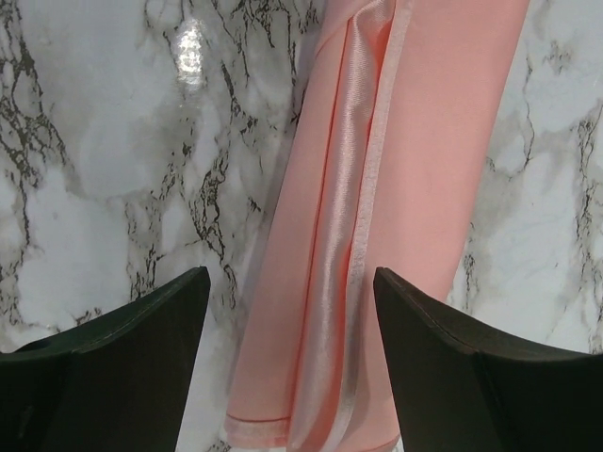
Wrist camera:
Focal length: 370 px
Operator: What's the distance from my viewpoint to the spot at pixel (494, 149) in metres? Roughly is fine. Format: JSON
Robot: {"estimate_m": 0.18}
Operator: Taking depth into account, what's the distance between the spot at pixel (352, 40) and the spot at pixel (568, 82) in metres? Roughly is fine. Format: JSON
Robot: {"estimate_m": 0.13}
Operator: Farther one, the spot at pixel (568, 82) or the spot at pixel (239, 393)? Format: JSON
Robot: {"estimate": "spot at pixel (568, 82)"}
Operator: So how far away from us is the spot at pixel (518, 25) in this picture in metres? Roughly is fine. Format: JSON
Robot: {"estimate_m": 0.16}
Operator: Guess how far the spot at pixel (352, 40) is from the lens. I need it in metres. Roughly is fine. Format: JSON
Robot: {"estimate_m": 0.14}
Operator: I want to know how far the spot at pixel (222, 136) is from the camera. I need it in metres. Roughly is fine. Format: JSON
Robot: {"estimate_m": 0.15}
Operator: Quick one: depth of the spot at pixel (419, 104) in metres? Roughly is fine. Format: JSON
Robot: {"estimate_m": 0.15}
